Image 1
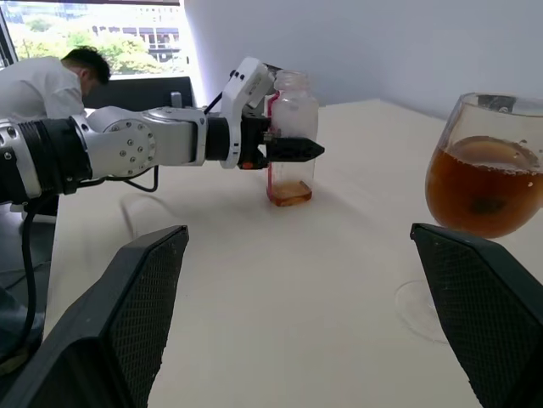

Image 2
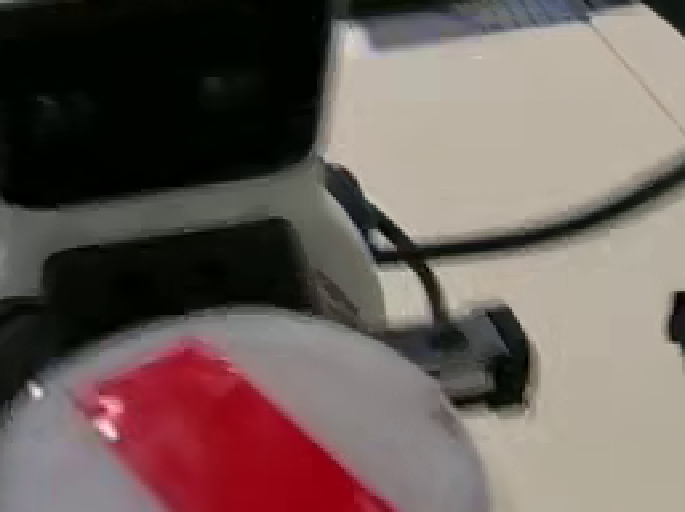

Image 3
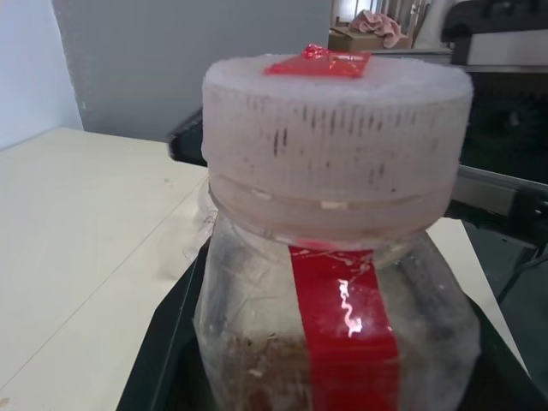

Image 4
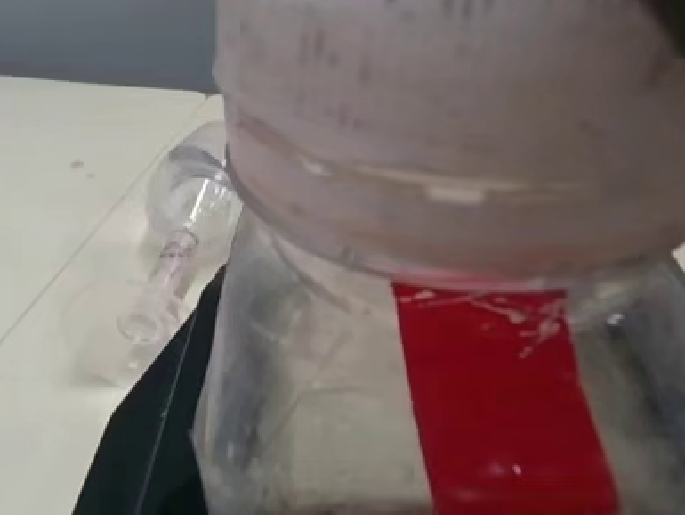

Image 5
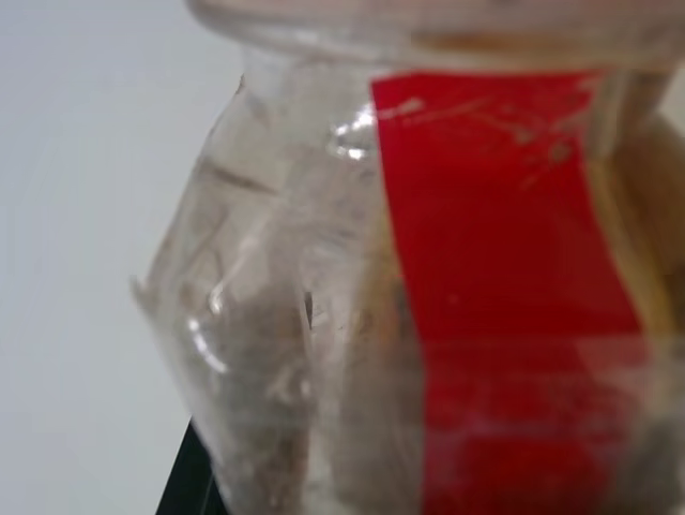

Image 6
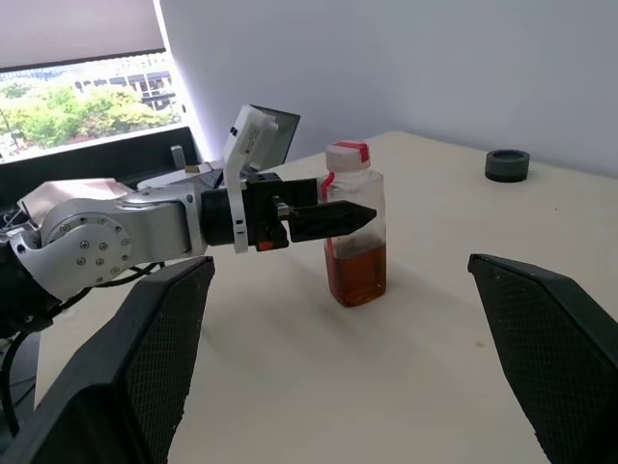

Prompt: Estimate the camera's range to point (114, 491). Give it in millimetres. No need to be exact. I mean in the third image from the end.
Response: That's 63 millimetres.

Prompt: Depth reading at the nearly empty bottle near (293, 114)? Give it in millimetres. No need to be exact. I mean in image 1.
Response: Maybe 366 millimetres.

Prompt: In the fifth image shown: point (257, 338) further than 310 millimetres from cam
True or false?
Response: False

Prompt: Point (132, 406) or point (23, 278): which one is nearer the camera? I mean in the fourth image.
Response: Point (132, 406).

